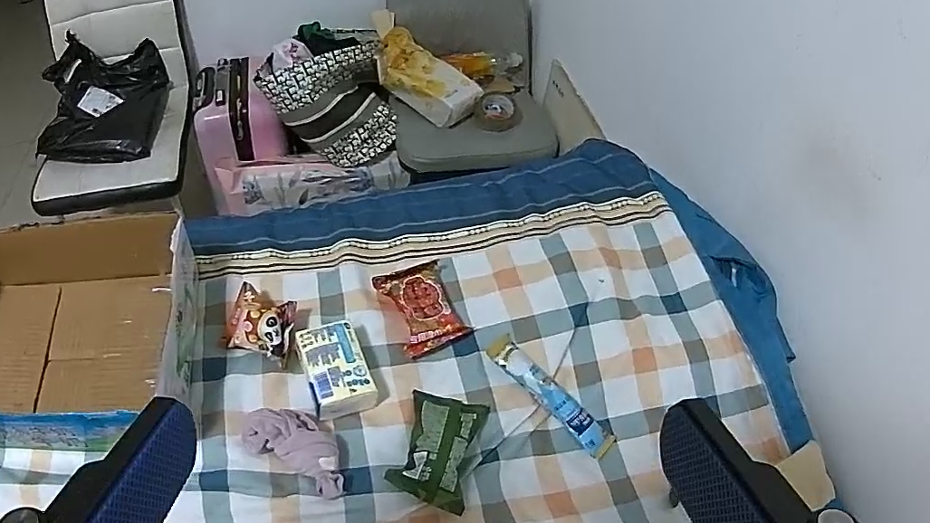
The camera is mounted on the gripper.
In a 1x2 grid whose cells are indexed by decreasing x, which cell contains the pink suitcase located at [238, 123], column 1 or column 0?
Column 1
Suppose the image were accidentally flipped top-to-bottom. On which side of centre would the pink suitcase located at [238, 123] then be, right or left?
Left
